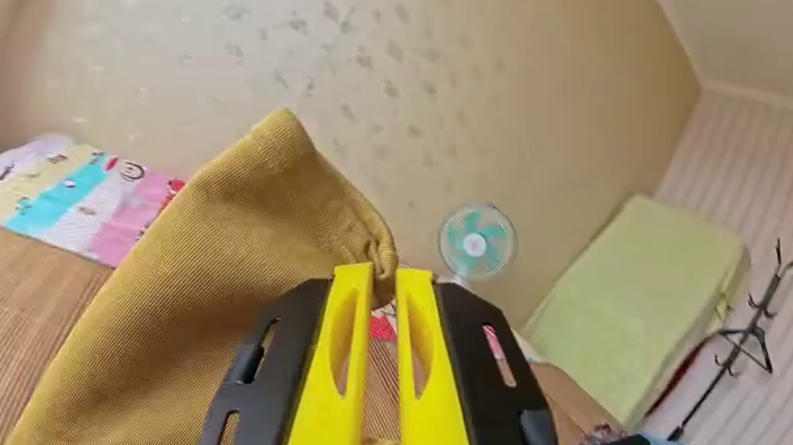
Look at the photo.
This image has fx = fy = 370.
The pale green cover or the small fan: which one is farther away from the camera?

Probably the pale green cover.

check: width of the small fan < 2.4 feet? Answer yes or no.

yes

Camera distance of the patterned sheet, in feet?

About 2.5 feet.

